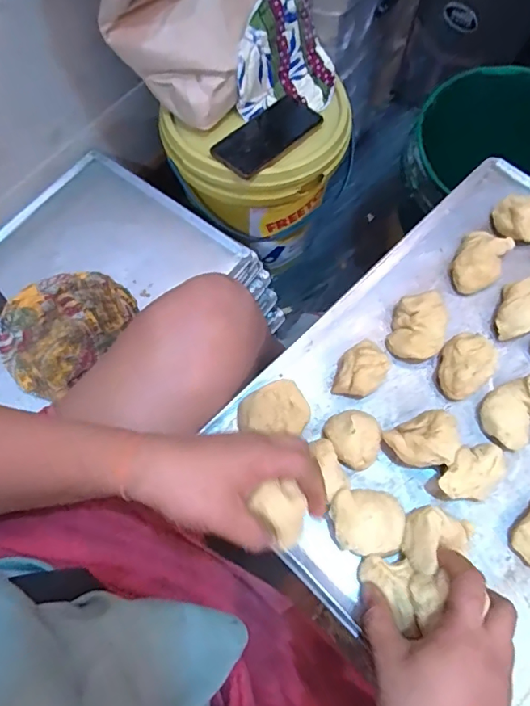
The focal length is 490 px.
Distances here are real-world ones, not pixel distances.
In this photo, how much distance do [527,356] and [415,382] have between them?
4.45 inches

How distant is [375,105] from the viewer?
98.9 cm

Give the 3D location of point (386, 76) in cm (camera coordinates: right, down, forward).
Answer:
(23.0, -52.3, 91.9)

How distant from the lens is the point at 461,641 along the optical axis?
30.4cm

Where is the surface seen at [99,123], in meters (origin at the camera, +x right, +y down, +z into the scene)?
(-0.262, -0.365, 0.773)

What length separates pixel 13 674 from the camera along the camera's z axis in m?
0.203

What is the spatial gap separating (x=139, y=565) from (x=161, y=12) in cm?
63.4

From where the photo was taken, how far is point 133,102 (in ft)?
2.632

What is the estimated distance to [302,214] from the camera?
2.646ft

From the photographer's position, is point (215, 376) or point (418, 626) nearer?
point (418, 626)

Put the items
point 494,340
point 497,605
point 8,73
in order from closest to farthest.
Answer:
point 497,605 < point 494,340 < point 8,73

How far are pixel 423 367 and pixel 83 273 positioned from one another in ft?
1.648

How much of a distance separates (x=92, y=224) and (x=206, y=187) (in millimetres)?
190

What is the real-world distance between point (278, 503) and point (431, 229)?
0.335 m

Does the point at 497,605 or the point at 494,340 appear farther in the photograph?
the point at 494,340

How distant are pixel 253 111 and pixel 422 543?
63.3cm

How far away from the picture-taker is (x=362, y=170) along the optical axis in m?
1.057

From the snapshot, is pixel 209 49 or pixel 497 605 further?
pixel 209 49

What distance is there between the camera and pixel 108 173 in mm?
787

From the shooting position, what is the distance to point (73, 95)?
0.730 metres

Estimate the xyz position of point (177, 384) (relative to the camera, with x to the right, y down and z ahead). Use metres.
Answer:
(-0.074, 0.027, 0.413)

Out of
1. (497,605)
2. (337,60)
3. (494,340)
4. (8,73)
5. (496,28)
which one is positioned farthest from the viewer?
(496,28)

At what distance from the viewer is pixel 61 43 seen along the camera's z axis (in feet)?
2.218
